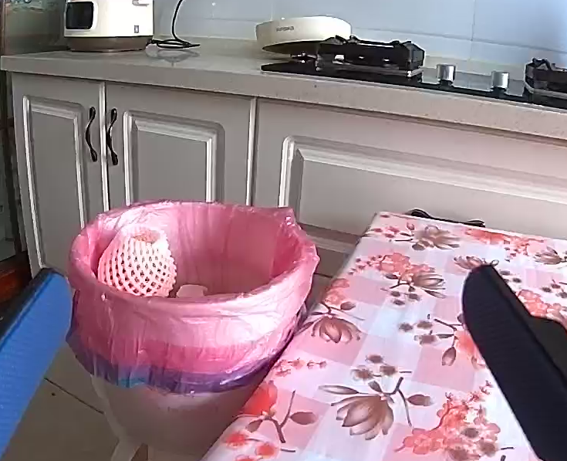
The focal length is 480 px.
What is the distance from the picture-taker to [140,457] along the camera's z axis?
0.499 metres

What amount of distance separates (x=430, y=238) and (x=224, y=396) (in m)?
0.403

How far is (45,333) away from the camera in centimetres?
10.2

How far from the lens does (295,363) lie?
430 millimetres

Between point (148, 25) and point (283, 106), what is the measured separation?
72.6 cm

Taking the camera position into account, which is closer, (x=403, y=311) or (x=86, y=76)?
(x=403, y=311)

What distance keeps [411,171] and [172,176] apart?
1.610ft

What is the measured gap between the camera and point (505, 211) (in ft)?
2.402

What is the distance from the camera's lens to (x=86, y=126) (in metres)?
1.027

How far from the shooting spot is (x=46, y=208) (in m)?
1.205

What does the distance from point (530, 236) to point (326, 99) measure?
0.406 m

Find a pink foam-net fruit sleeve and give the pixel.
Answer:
(136, 266)

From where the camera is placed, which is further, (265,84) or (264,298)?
(265,84)

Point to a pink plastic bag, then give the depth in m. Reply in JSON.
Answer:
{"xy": [192, 330], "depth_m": 0.384}

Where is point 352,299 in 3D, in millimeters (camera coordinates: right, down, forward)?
(77, 79, 536)

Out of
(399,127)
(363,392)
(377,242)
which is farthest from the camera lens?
(399,127)

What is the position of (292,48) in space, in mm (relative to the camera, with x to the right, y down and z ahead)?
(24, -428, 1069)

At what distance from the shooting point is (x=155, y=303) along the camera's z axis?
0.371 m

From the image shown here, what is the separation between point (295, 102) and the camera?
0.802m
